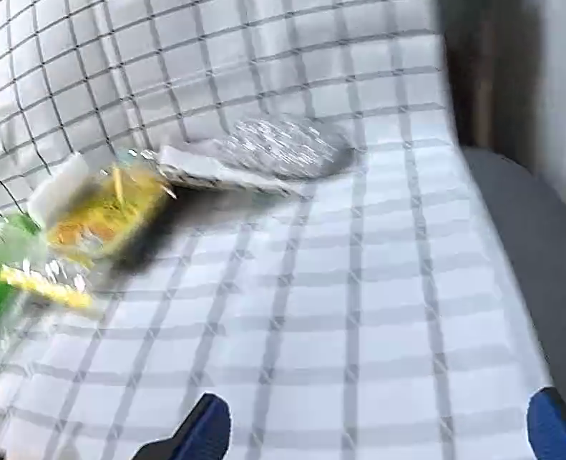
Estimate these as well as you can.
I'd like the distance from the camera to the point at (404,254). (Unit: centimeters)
29.0

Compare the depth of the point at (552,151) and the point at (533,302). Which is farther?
point at (552,151)

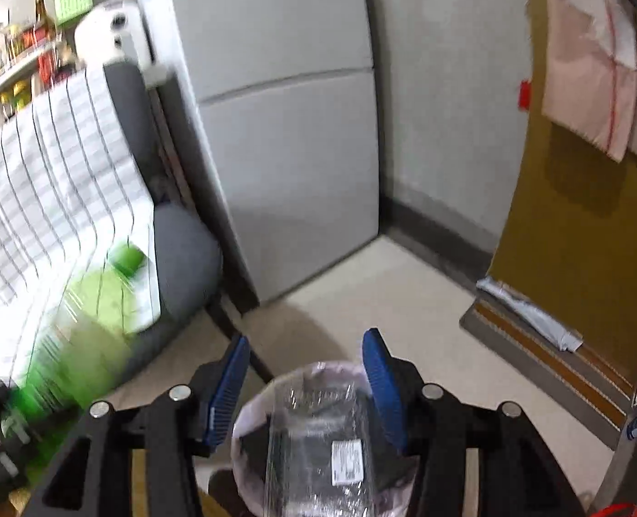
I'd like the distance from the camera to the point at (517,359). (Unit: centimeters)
60.4

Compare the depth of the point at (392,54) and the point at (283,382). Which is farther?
point at (392,54)

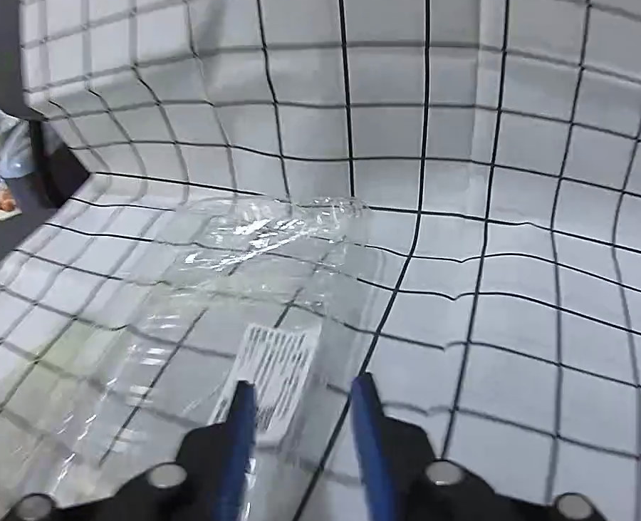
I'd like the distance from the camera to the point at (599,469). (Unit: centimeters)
14.2

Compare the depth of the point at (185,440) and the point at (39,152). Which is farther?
point at (39,152)

